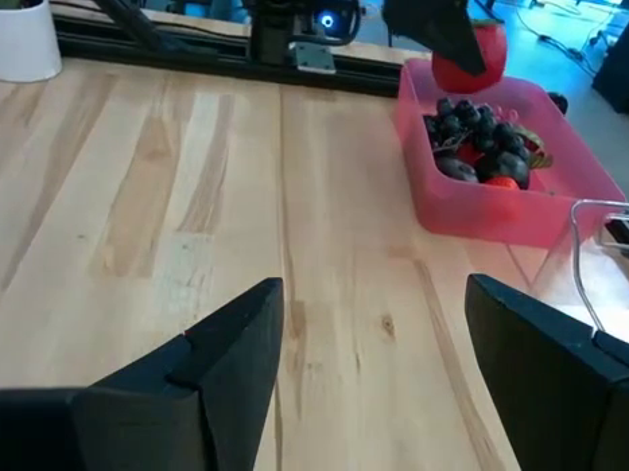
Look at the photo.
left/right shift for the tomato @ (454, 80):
84mm right.
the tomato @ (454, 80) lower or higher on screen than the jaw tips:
Higher.
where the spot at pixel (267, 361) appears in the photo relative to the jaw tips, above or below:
Below.
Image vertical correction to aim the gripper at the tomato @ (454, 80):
Up.
